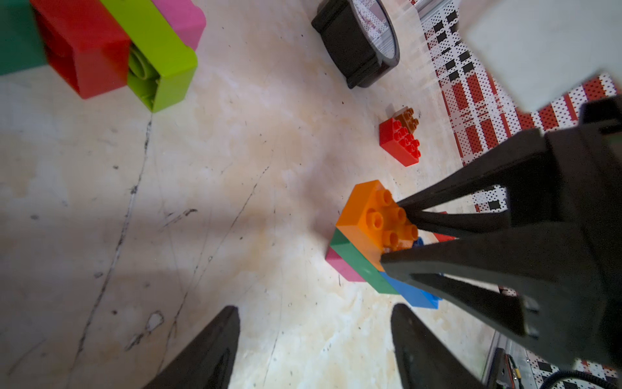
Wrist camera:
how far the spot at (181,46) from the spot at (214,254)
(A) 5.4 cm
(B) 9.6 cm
B

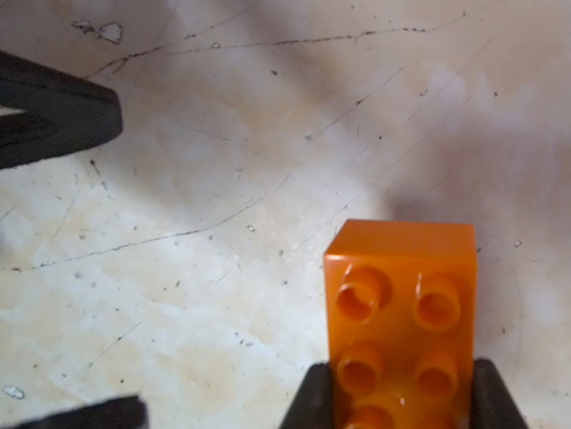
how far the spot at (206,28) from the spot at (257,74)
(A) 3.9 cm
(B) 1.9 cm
B

